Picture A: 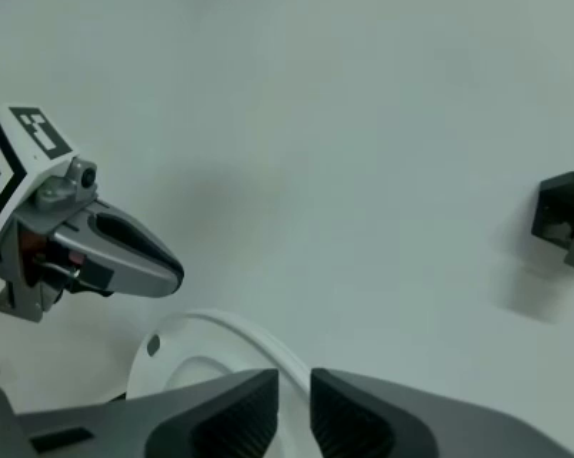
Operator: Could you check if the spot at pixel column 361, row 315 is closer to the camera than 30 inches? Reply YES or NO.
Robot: YES
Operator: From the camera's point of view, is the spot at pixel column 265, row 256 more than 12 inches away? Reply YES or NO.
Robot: YES
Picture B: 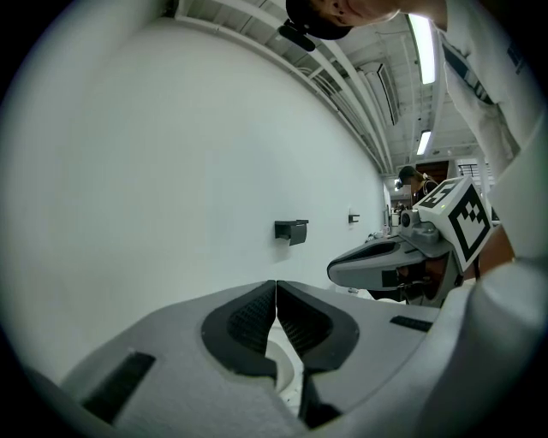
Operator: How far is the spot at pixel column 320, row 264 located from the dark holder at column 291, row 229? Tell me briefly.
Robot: Estimated: 22.8 inches.
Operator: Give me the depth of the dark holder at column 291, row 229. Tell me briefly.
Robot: Depth: 25.3 inches.
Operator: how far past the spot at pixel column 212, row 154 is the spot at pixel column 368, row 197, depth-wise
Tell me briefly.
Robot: Estimated 65.2 inches.
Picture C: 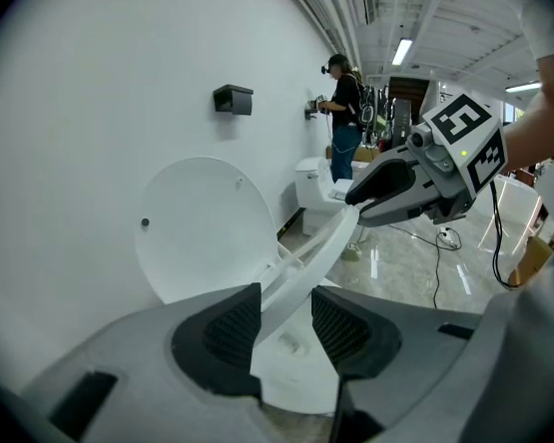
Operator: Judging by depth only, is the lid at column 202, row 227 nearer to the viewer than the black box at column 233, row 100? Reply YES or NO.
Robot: YES
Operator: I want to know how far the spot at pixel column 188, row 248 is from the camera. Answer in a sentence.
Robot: I'd estimate 13.0 inches.
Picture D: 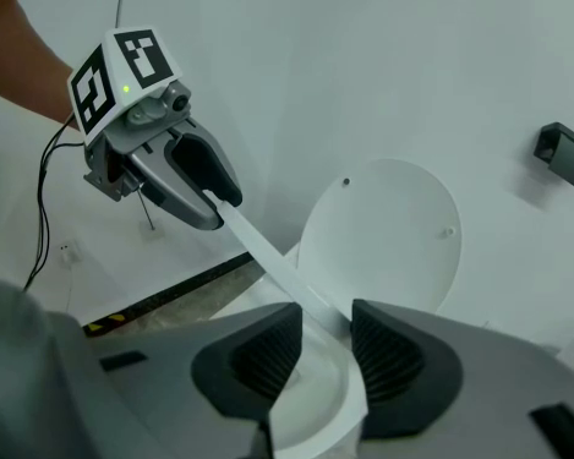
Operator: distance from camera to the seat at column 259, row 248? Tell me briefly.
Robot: 5.8 inches from the camera.
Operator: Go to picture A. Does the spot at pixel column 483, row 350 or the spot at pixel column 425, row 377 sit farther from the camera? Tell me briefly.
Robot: The spot at pixel column 425, row 377, by depth.
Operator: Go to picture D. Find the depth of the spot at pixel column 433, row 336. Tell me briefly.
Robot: About 2.1 inches.
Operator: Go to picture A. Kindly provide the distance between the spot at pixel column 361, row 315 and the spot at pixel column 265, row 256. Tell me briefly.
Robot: Estimated: 10.2 inches.
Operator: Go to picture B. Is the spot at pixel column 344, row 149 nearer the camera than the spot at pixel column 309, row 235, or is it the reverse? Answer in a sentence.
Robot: The spot at pixel column 309, row 235 is closer to the camera.
